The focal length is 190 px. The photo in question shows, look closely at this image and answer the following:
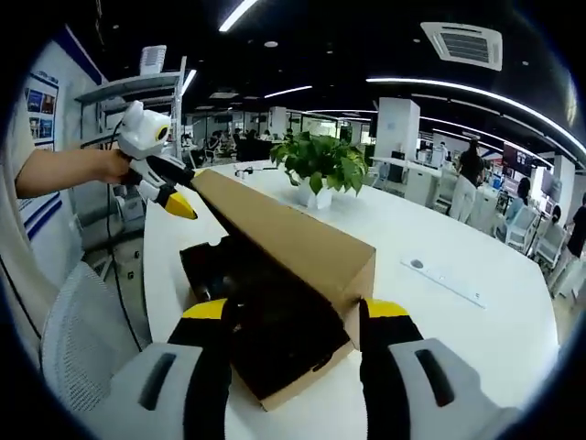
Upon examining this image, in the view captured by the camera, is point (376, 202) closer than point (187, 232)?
No

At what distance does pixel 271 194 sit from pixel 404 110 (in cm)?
530.4

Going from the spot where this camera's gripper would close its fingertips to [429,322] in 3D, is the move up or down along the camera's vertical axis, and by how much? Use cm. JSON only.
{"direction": "down", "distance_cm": 15.1}

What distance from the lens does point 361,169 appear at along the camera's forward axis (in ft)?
2.293

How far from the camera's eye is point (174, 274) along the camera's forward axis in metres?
0.367

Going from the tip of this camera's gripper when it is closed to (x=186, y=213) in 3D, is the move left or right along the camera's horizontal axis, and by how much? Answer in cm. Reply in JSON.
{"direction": "left", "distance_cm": 14.7}

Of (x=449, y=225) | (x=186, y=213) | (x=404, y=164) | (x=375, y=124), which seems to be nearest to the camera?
(x=186, y=213)

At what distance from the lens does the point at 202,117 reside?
5396mm

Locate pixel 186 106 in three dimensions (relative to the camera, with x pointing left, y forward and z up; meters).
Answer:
(3.615, 4.974, 3.685)

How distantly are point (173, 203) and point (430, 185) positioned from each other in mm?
3202

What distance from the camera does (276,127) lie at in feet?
19.607

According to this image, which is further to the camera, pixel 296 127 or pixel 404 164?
pixel 296 127

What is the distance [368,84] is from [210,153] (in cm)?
483.8

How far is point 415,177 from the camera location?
258.9 cm

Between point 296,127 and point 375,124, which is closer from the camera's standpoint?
point 375,124

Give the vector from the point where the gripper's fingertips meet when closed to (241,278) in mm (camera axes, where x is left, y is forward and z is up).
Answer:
(108, 204, -57)

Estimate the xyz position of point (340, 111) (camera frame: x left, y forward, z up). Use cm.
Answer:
(-148.7, 545.6, 339.6)

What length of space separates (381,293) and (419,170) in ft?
9.613

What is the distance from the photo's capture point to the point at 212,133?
559.5cm

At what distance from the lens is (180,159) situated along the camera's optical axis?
1810 millimetres

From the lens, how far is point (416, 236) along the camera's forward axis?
22.77 inches

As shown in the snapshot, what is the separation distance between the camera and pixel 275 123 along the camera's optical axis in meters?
5.914

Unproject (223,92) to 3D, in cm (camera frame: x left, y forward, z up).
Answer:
(227.4, 501.6, 403.3)

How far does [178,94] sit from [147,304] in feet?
7.351

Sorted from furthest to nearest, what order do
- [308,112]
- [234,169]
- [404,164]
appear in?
1. [308,112]
2. [404,164]
3. [234,169]

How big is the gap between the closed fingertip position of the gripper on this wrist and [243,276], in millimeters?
238

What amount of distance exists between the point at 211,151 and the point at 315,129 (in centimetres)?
338.1
